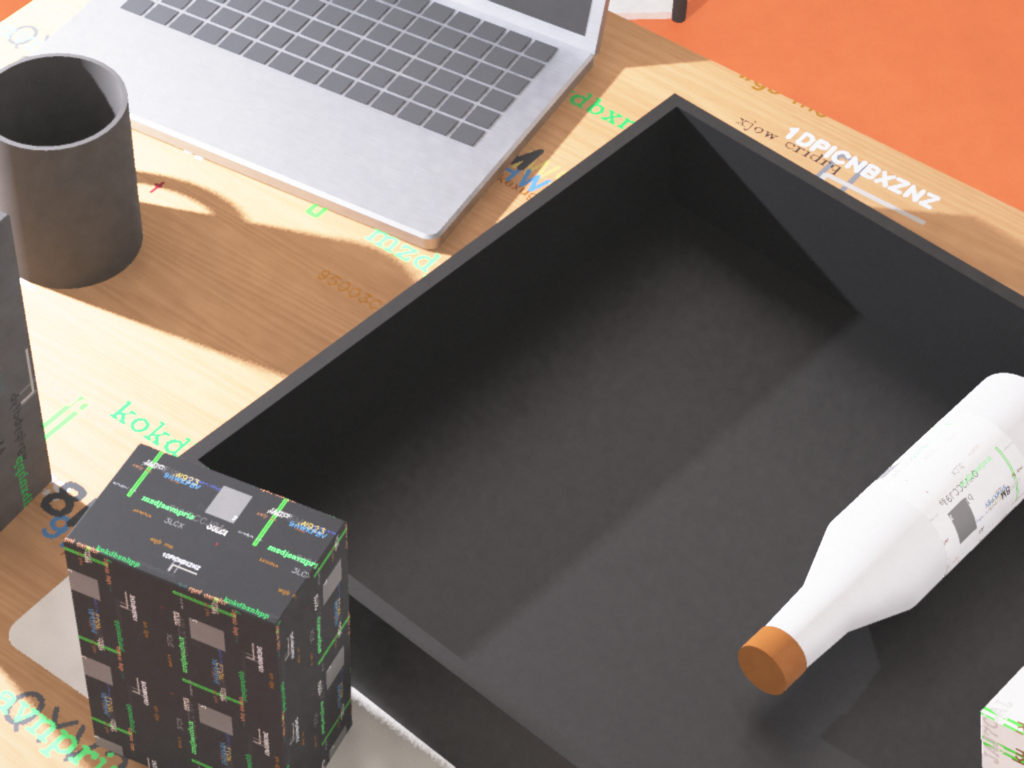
By my estimate, the spot at (x=787, y=229) is 1.42 m from the camera.
Taking depth into account, the mug at (x=69, y=184) and the spot at (x=977, y=202) are 0.55 m apart.
A string stretched from the laptop at (x=348, y=92) to the box at (x=211, y=620) would measure 0.54 m.
The distance from the spot at (x=787, y=229) to the bottle at (x=901, y=532) is 0.26 m.
Going straight from the spot at (x=579, y=594) to the spot at (x=817, y=484) covers 0.15 m.
The distance separating the spot at (x=12, y=490) and the spot at (x=146, y=185) is roughly 0.27 m.
